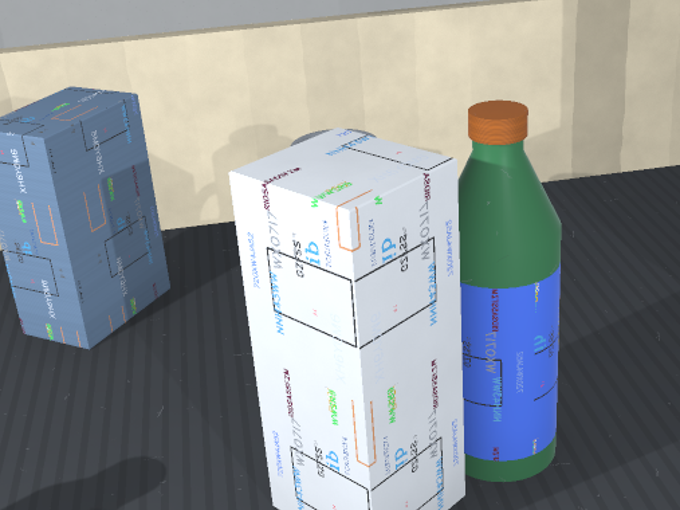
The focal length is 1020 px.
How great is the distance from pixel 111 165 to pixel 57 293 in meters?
0.097

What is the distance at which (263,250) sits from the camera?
1.582 feet

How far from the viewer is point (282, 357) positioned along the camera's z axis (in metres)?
0.505

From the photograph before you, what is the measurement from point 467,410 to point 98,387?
0.267m

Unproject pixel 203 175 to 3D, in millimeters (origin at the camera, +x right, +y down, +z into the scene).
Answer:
(-141, -83, 1063)

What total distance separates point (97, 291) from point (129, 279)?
0.035 metres

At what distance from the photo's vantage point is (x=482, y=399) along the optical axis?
1.798ft

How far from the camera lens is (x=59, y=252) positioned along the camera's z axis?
2.309ft

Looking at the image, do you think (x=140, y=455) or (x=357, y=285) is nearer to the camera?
(x=357, y=285)

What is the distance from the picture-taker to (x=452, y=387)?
52.3cm

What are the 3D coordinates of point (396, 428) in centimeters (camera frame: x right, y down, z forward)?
(2.7, 8.5, 49.6)

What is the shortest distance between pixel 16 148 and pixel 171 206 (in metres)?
0.396

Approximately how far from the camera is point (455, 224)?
0.486 metres

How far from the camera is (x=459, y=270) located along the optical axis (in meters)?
0.499

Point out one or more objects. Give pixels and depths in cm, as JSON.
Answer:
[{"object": "box", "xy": [356, 334], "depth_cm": 45.6}, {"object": "bottle", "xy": [507, 299], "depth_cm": 51.7}]

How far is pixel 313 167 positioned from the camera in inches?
18.72
